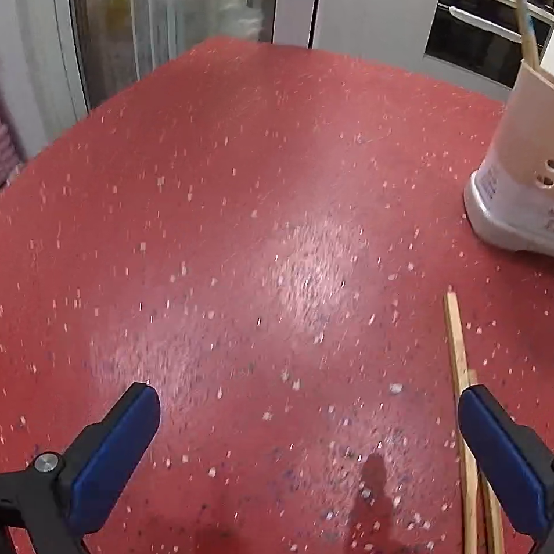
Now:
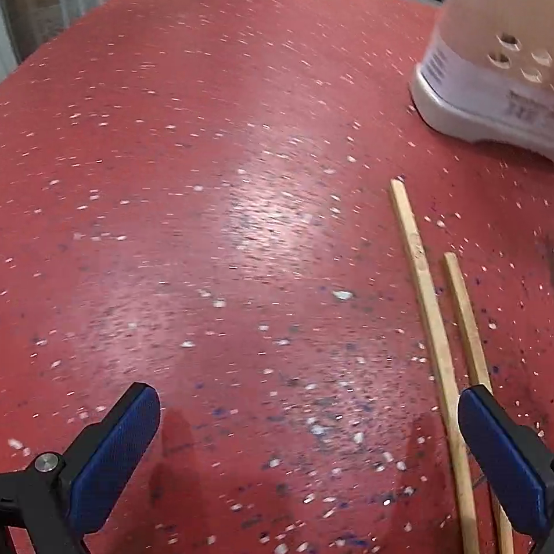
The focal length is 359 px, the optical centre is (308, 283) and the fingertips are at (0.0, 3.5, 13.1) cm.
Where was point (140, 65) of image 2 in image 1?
[209, 129]
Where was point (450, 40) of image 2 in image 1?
[503, 161]
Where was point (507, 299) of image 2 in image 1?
[526, 398]
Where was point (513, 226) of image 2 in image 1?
[539, 333]
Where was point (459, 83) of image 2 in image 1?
[507, 201]
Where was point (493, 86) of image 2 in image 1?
[537, 205]
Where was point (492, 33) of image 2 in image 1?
[540, 159]
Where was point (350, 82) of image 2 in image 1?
[411, 186]
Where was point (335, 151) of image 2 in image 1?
[396, 258]
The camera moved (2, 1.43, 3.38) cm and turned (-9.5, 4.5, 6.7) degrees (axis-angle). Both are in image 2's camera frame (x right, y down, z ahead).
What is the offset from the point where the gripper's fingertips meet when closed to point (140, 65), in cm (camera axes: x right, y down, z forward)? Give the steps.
Same point in image 1: (209, 129)
Lens distortion: too large to triangulate
Depth by eye ≈ 22.0 cm
Right of the camera ≈ -13.1 cm
Down from the camera ≈ -17.0 cm
From the fingertips = (right, down, depth) - fingertips = (-13.1, -17.0, 22.0) - (0.0, 3.5, 13.1) = (-13.1, -20.5, 8.9) cm
If I closed now, would that point be between the fingertips? no
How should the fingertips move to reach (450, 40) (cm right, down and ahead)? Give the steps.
Same point in image 1: (503, 161)
Lens distortion: too large to triangulate
Depth by eye ≈ 17.7 cm
Right of the camera ≈ 9.0 cm
Down from the camera ≈ -15.5 cm
From the fingertips = (right, down, depth) - fingertips = (9.0, -15.5, 17.7) - (0.0, 3.5, 13.1) = (9.0, -19.0, 4.6) cm
If I closed now, would that point be between the fingertips? no
